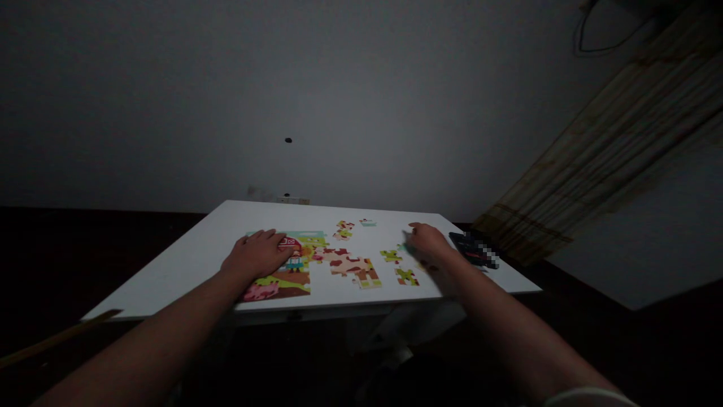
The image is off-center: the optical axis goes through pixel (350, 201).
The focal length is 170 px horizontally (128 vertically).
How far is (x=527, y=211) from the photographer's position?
1641 mm

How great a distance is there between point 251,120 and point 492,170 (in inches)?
82.06

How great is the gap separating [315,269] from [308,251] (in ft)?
0.207

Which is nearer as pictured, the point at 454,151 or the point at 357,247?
the point at 357,247

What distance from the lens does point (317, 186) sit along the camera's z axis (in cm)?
145.6

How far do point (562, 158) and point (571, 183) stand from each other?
0.280m

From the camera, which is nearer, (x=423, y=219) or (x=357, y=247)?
(x=357, y=247)

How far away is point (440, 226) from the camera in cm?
64.3

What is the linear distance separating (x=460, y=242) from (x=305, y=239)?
0.468 meters

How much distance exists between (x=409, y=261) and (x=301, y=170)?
1.172m

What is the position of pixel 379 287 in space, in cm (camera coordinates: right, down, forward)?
(6.2, 24.4, 37.2)

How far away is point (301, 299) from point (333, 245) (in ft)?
0.590

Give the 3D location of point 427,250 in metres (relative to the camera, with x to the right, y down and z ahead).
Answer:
(0.193, 0.163, 0.433)

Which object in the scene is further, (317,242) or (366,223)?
(366,223)

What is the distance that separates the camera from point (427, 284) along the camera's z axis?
1.319ft

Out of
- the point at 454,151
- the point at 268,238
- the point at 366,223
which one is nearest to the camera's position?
the point at 268,238

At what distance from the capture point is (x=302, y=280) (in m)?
0.358

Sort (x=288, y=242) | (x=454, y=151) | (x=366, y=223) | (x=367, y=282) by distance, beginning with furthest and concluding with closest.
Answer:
(x=454, y=151) → (x=366, y=223) → (x=288, y=242) → (x=367, y=282)

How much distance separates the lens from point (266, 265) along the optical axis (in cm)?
34.5

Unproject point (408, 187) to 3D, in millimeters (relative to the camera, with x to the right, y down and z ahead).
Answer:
(607, -184, 1812)

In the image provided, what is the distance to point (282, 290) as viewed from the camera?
0.331m

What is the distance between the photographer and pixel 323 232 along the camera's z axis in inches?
20.78

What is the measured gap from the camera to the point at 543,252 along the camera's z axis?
1.573 meters
